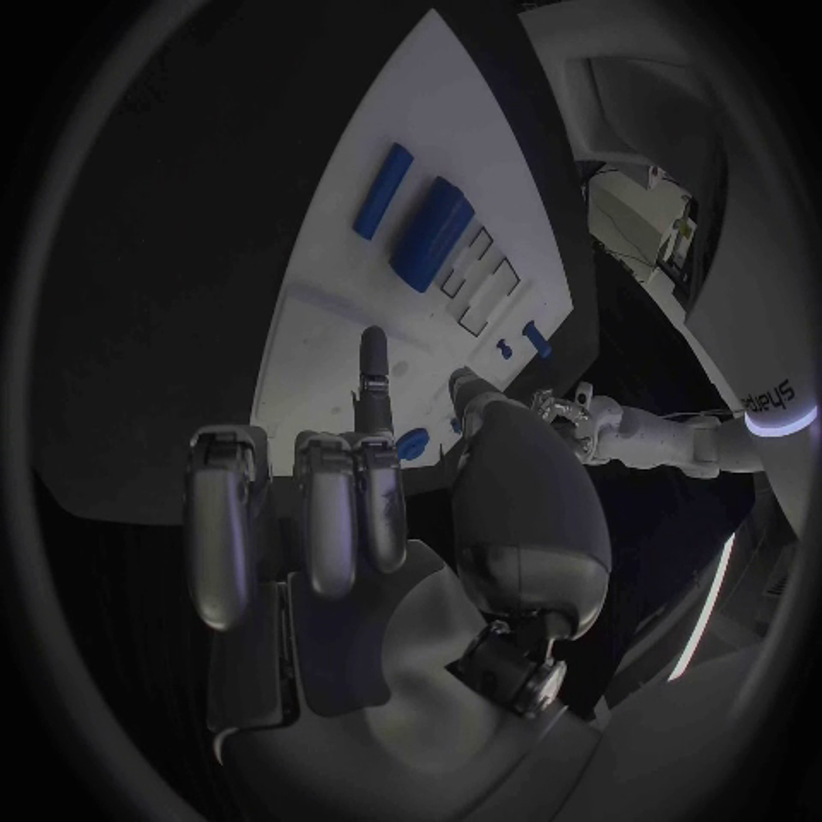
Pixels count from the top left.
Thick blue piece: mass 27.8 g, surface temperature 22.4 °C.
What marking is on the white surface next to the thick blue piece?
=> Dark outlined, notched rectangular shapes
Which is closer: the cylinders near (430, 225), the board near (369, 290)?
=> That's the cylinders.
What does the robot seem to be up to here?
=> Handling or sorting blue parts on a table
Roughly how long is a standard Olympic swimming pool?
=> 50 metres
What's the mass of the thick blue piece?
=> The thick blue piece has a mass of 27.8 g.
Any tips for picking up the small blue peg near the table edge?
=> Pinch gently with fingertips, avoid knocking it off
